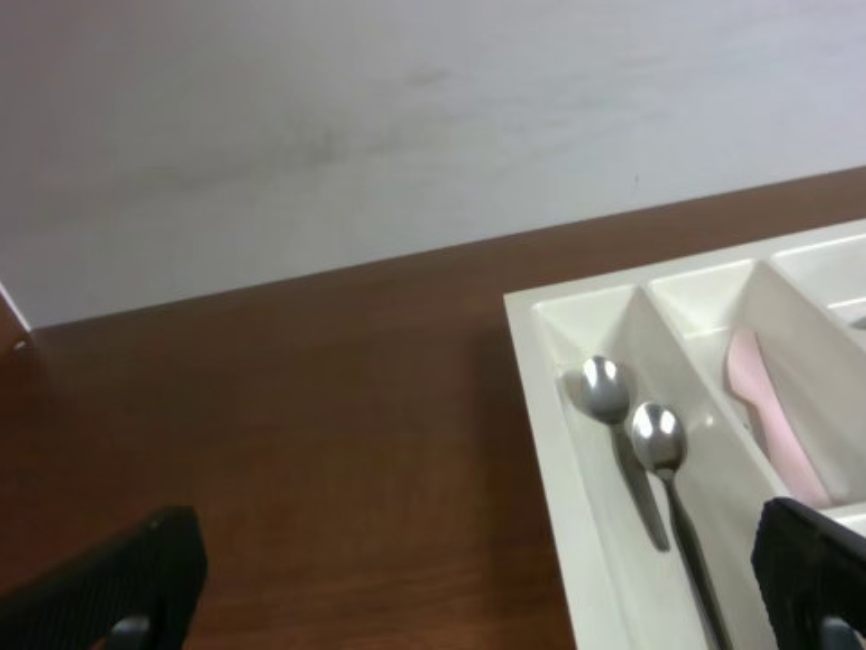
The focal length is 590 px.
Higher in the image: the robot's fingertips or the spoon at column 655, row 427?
the spoon at column 655, row 427
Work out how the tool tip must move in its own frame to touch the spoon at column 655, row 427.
9.1 cm to the right, 11.2 cm down and 18.5 cm forward
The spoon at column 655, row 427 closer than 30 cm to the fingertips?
yes
